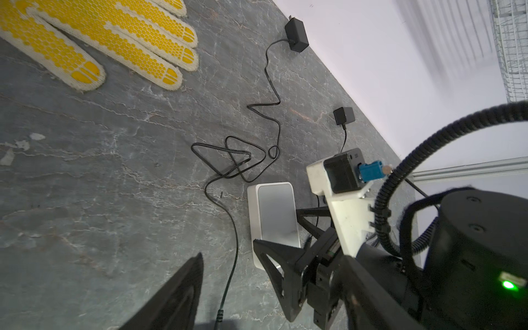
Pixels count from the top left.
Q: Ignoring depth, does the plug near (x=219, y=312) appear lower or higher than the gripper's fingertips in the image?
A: lower
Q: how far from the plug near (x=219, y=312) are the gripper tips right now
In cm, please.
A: 16.2 centimetres
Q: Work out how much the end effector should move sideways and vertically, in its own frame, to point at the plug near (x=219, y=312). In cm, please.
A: left by 5.2 centimetres; down by 14.4 centimetres
